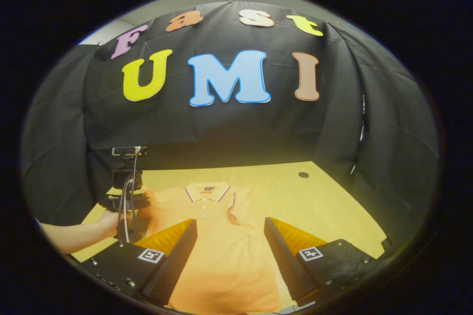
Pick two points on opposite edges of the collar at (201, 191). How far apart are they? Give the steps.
True span ≈ 15.6 cm
Edges: (187, 192), (227, 191)
Span in pixels = √((227 - 187)² + (192 - 191)²) = 40 px
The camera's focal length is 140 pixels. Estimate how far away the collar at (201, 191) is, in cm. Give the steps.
Distance from the camera = focal length × true span / span in pixels = 140 × 15.6 / 40 = 54.6 cm
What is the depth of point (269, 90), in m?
0.520
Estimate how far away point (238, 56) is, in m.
0.441
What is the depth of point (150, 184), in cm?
56.8
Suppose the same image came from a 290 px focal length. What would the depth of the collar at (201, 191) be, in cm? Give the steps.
Distance from the camera = focal length × true span / span in pixels = 290 × 15.6 / 40 = 113.1 cm
